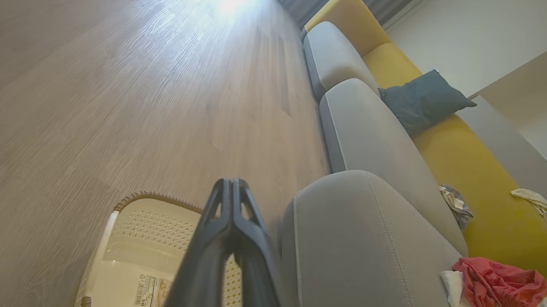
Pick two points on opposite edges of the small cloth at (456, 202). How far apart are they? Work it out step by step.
Physical size: about 18.8 cm
Edges: (446, 184), (467, 223)
Size in the image = sqrt((467 - 446)^2 + (223 - 184)^2) = 44 px
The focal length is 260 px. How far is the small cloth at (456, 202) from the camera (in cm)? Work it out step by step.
Depth = focal length * physical size / size in the image = 260 * 18.8 / 44 = 111.1 cm
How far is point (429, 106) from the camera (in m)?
1.635
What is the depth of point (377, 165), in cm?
114.7
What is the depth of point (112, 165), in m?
0.577
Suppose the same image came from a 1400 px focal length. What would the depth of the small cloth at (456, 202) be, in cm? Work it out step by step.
Depth = focal length * physical size / size in the image = 1400 * 18.8 / 44 = 598.2 cm
